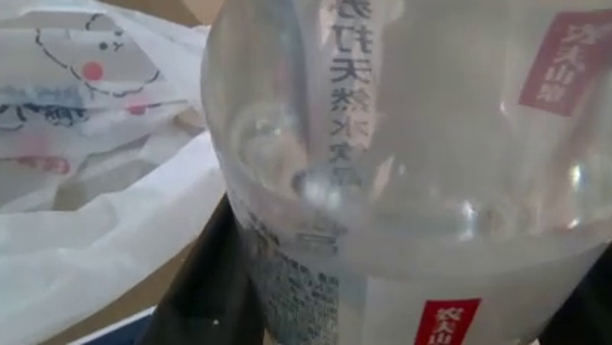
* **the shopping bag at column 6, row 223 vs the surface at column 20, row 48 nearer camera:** The shopping bag at column 6, row 223
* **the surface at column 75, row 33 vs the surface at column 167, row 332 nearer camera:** The surface at column 167, row 332
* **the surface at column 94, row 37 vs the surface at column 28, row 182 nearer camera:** The surface at column 28, row 182
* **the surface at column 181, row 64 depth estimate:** 0.39 m
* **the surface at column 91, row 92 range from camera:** 0.37 m
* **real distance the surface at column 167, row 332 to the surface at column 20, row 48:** 0.33 m
